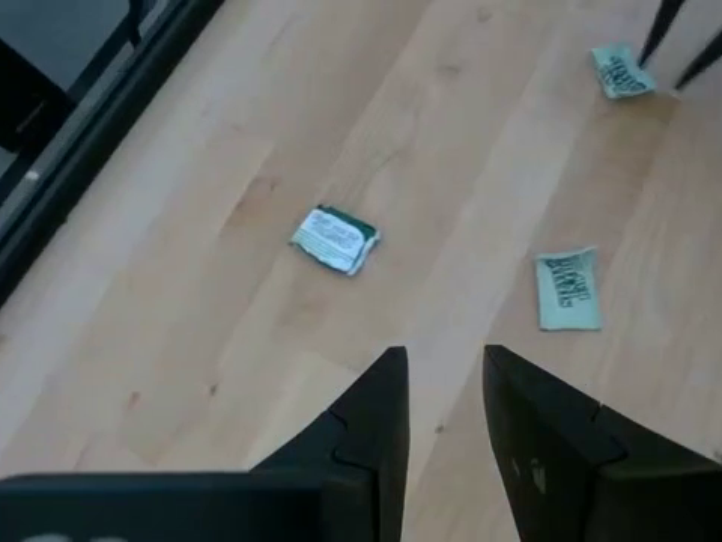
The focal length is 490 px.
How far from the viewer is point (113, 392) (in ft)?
1.052

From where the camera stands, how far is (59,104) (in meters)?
1.589

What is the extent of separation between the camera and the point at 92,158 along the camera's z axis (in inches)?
14.59

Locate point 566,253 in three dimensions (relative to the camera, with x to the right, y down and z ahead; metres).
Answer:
(0.126, -0.011, 0.289)

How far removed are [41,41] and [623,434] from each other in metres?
2.114

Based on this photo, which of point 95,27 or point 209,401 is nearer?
point 209,401

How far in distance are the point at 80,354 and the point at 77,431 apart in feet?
0.161

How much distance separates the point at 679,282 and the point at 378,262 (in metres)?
0.181

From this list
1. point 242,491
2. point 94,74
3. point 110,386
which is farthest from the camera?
point 94,74

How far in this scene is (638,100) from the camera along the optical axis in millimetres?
313

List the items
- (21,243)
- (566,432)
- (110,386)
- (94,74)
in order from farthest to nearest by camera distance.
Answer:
(94,74)
(21,243)
(110,386)
(566,432)

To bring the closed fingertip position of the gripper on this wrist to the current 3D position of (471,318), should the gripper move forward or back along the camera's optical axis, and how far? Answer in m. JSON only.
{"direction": "forward", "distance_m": 0.182}

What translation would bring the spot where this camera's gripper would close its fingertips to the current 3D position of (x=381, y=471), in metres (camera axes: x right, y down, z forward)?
(-0.016, 0.005, -0.046)

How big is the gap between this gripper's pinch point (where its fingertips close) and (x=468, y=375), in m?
0.183

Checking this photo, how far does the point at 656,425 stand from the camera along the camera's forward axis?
25.3 centimetres

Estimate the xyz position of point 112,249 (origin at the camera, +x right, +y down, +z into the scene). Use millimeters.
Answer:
(-174, -15, 354)

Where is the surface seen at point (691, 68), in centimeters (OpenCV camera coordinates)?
(19.1, -11.7, 26.8)

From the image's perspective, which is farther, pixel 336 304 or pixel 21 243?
pixel 21 243

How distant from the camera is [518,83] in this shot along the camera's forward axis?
13.14 inches

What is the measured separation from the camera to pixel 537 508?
73 millimetres

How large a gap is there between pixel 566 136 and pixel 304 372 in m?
0.229

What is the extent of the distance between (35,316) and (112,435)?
0.106m

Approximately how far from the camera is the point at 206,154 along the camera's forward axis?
36.4 cm

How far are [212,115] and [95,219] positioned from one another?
0.372ft

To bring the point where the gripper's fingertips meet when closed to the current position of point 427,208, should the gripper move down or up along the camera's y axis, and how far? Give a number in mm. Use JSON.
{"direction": "up", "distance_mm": 61}

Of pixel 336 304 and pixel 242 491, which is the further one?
pixel 336 304

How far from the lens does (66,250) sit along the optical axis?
0.361m
